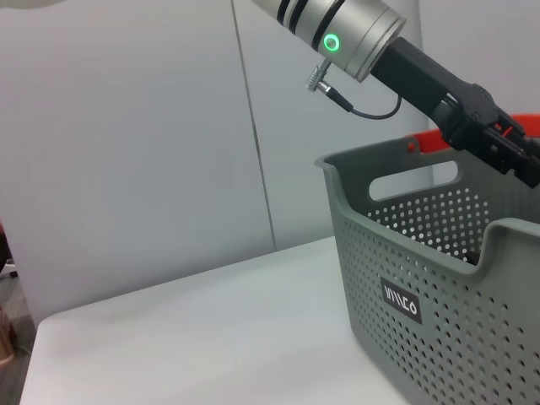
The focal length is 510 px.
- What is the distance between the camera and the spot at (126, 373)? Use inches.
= 22.4
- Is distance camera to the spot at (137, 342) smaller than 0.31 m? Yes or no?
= no
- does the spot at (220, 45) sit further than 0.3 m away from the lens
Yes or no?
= yes
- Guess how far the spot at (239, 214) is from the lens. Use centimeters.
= 86.9
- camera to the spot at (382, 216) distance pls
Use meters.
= 0.580
